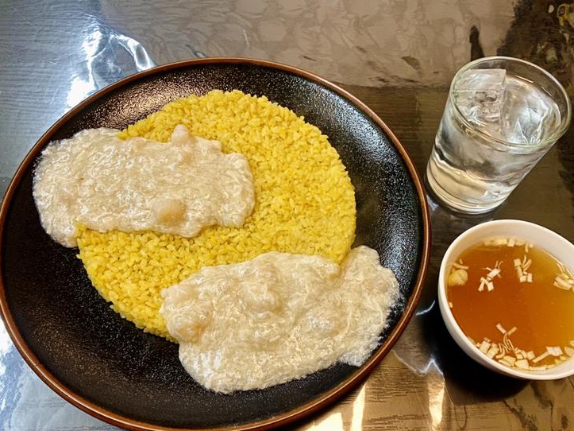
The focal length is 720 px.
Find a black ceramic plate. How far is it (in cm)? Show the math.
Location: (148, 360)
Edge pixels: (28, 360), (399, 144)
Apparent size = √((399 − 28)² + (360 − 144)²) = 429 px
True size ≈ 26.2 cm
Depth = focal length × true size ÷ apparent size = 720 × 26.2 ÷ 429 = 44.0 cm
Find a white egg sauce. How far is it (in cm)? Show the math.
Location: (277, 318)
Edge pixels: (172, 335), (396, 294)
Apparent size = √((396 − 172)² + (335 − 294)²) = 228 px
True size ≈ 13.3 cm
Depth = focal length × true size ÷ apparent size = 720 × 13.3 ÷ 228 = 42.0 cm
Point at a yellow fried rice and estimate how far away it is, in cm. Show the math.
Location: (272, 224)
Edge pixels: (94, 284), (329, 145)
Apparent size = √((329 − 94)² + (284 − 145)²) = 273 px
True size ≈ 17.7 cm
Depth = focal length × true size ÷ apparent size = 720 × 17.7 ÷ 273 = 46.7 cm
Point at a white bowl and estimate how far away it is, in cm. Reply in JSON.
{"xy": [562, 255], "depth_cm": 45.2}
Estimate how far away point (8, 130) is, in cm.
54.4
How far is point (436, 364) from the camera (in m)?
0.452
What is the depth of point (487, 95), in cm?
47.6
